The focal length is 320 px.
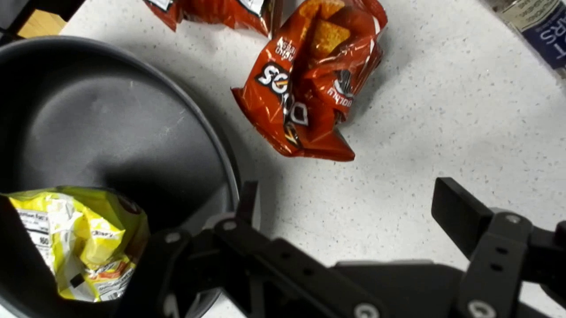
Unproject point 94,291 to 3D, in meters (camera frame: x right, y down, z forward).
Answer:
(-0.183, 0.130, 0.308)

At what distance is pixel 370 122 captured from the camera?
29.1 centimetres

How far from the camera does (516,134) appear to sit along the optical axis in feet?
0.914

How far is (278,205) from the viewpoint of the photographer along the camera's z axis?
1.045 ft

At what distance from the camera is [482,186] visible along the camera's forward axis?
0.956 feet

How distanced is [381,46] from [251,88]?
11.6 centimetres

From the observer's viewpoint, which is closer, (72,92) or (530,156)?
(530,156)

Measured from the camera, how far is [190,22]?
0.289 metres

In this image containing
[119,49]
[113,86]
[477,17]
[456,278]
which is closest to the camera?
[456,278]

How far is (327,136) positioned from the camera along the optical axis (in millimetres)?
242

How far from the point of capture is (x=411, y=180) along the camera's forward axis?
0.298 m

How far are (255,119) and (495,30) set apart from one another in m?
0.209

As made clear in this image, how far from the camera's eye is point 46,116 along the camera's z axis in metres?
0.322

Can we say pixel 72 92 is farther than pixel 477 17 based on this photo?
Yes

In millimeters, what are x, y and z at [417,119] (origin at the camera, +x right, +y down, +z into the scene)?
(116, -31, 286)

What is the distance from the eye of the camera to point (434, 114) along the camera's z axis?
0.283 meters

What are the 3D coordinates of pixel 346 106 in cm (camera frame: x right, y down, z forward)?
(4.6, -3.8, 24.8)

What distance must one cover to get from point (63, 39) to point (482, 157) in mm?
355

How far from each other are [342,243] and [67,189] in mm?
252

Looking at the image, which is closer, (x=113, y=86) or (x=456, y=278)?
(x=456, y=278)

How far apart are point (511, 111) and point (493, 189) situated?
2.76 inches

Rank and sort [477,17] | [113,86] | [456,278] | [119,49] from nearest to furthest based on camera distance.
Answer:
[456,278] → [119,49] → [477,17] → [113,86]
